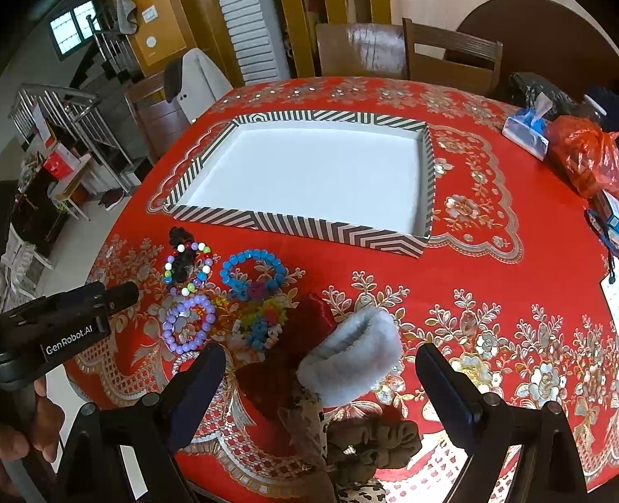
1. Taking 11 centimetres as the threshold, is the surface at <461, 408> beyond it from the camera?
Nope
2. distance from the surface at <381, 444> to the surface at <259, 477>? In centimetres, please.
11.4 centimetres
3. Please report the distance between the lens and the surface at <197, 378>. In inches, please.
3.3 inches
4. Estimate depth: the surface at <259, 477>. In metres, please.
0.149 metres
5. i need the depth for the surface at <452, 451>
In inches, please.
5.4 inches
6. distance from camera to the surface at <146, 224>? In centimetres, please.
34.7 centimetres
